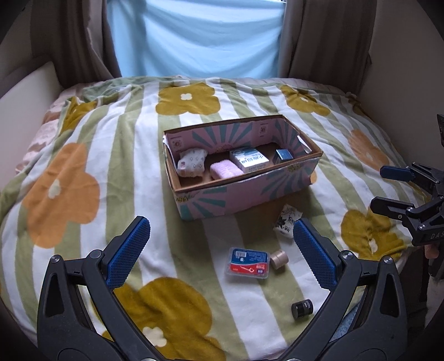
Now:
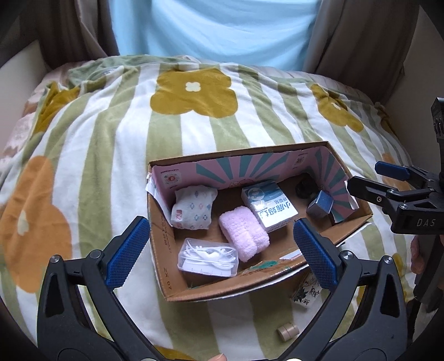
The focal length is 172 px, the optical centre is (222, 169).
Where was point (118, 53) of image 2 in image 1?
[121, 75]
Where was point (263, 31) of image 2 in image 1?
[239, 48]
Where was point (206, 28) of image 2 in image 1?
[192, 51]
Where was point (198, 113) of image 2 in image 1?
[191, 113]
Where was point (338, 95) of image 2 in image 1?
[307, 91]
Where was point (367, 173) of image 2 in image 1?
[332, 142]
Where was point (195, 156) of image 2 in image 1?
[191, 126]
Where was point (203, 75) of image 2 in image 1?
[193, 88]
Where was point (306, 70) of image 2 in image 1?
[280, 76]
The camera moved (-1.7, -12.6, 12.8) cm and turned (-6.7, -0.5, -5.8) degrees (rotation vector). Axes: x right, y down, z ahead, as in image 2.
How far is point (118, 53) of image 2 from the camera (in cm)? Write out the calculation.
Match in image 1: (121, 75)
Lens distortion: too large to triangulate
Depth by eye ≈ 60.0 cm
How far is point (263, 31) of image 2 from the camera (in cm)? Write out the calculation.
Match in image 1: (239, 48)
Lens distortion: too large to triangulate
Depth by eye ≈ 66.6 cm
